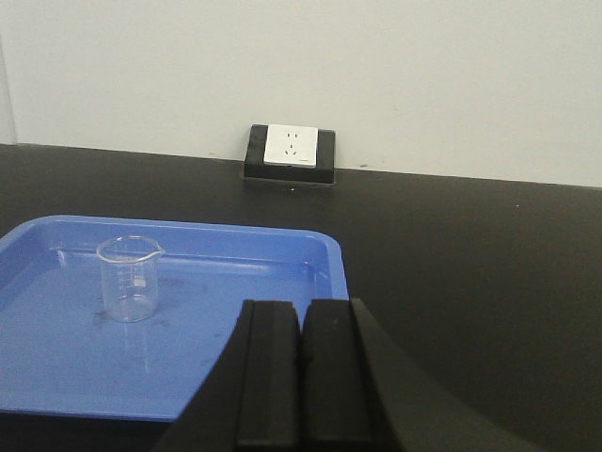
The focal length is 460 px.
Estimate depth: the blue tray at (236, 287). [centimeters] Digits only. 44.5
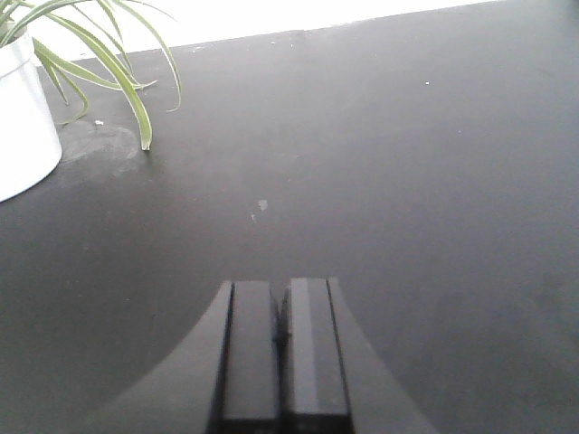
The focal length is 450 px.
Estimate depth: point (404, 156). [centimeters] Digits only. 40.1
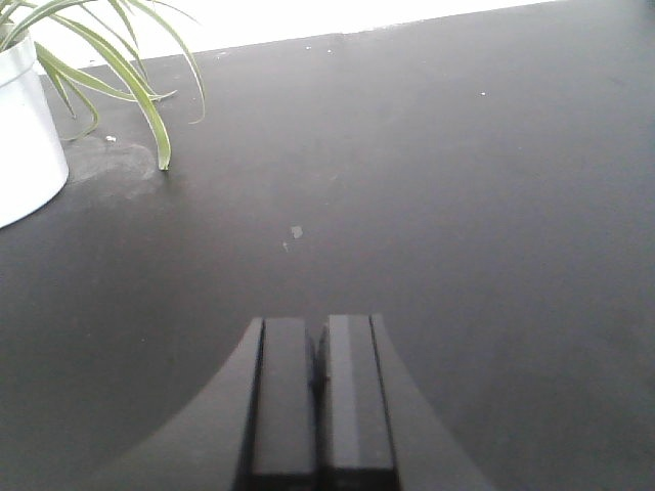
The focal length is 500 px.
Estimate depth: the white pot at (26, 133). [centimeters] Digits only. 41.9
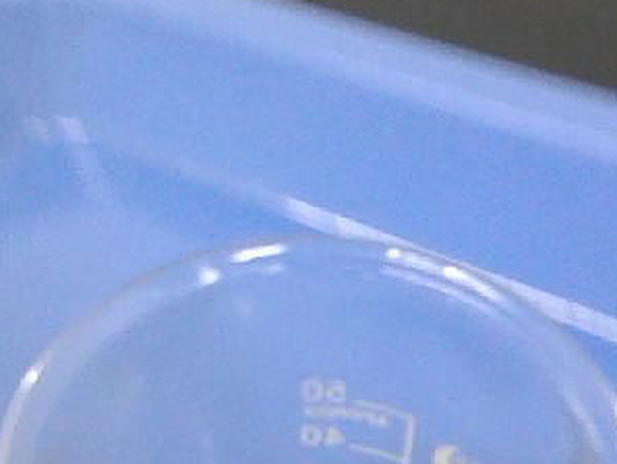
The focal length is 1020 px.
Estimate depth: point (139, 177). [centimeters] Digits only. 21.1
